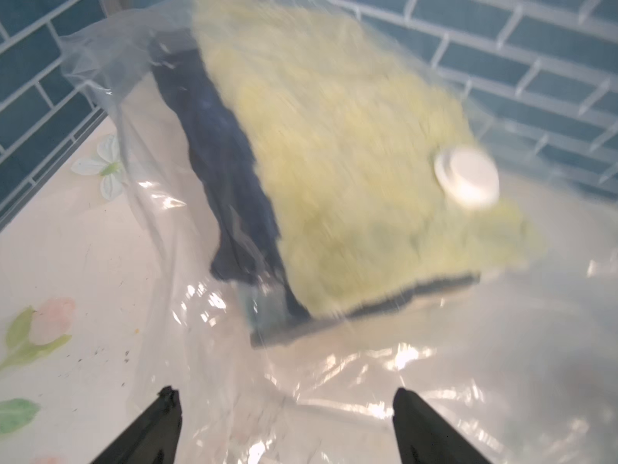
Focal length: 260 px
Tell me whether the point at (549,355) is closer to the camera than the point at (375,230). No
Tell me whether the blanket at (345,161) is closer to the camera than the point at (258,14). Yes
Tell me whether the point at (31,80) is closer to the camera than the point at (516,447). No
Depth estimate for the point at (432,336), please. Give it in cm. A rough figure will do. I'd say 30 cm.
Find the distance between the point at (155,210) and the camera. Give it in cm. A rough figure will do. I'd estimate 31 cm.
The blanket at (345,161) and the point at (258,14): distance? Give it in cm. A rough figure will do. approx 25 cm
